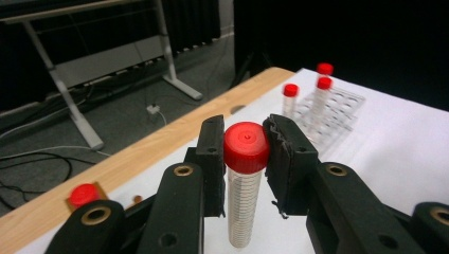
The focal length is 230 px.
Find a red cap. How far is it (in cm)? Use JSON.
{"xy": [247, 146], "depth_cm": 8.7}
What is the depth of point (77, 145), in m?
1.365
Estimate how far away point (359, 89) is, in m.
0.545
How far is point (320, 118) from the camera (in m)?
0.355
